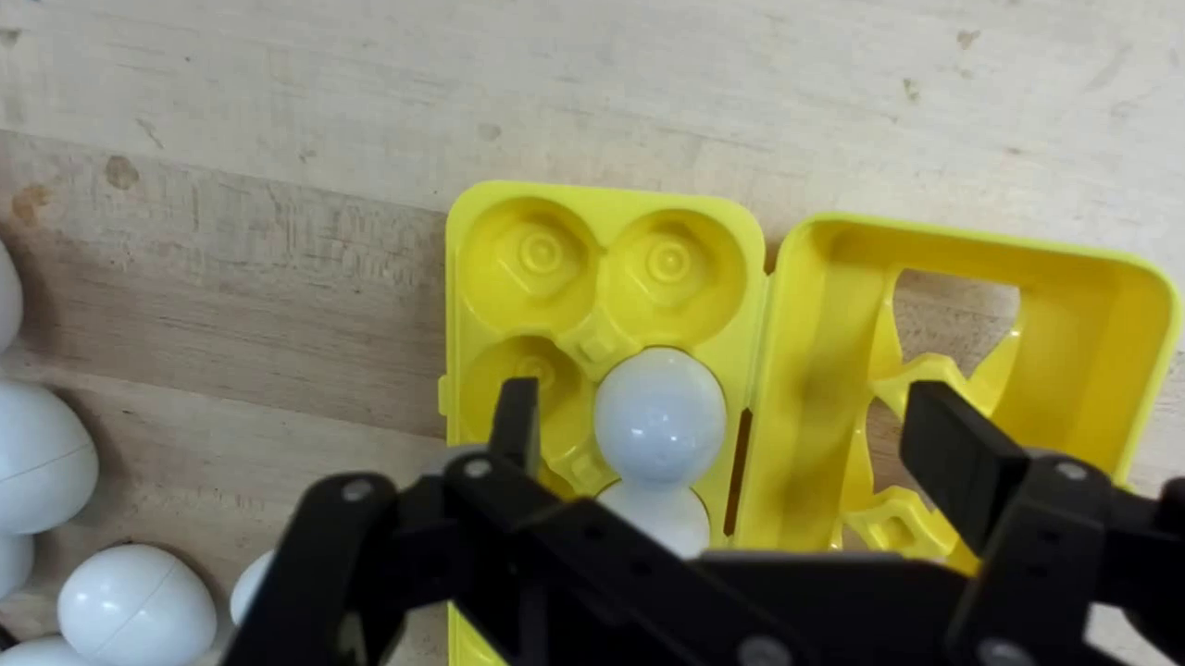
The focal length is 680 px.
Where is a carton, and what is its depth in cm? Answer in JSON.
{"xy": [602, 204], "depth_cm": 21.2}
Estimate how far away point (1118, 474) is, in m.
0.198
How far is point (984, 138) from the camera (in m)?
0.227
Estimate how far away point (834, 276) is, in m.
0.240
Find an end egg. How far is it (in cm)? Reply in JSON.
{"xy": [660, 417], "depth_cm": 21.2}
